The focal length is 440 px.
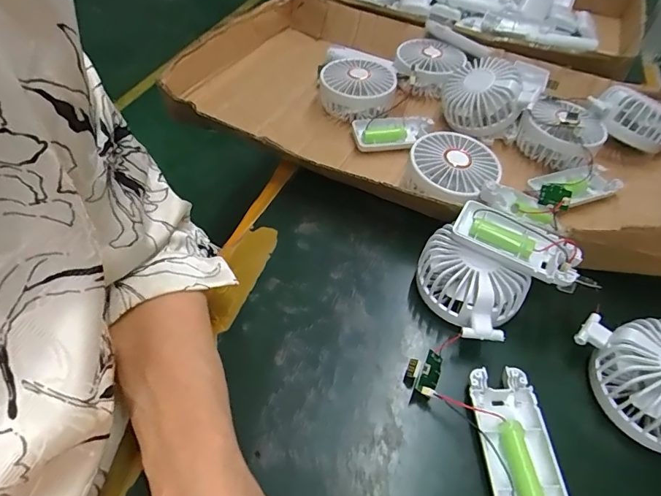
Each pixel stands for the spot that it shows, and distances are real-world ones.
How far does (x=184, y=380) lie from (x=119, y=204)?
110mm

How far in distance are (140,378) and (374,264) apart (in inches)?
8.03

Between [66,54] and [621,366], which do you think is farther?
[621,366]

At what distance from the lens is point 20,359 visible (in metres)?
0.192

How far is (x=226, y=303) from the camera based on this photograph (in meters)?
0.358

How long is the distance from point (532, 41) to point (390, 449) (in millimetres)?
555

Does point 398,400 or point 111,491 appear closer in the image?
point 111,491

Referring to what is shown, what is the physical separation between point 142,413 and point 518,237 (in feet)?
0.915

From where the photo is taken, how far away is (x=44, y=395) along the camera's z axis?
0.195m

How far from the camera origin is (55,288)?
0.199 m

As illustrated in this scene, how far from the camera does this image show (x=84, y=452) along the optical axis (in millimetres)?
217

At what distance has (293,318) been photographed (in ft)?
1.137

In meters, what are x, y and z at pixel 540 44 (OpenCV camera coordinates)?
(0.281, -0.273, 0.568)

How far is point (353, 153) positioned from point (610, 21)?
63.8 cm

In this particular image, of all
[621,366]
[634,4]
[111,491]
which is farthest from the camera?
[634,4]

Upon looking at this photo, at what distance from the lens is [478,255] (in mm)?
331

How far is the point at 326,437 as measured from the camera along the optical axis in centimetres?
29.0

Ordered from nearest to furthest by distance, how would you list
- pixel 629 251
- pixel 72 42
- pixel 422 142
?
pixel 72 42
pixel 629 251
pixel 422 142

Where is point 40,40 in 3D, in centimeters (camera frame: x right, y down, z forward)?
(-11.2, -8.1, 17.5)

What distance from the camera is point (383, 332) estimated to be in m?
0.341

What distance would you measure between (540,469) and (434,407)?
0.251ft

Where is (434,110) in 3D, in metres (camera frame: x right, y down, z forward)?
(0.132, -0.173, 0.543)

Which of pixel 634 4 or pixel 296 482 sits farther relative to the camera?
pixel 634 4
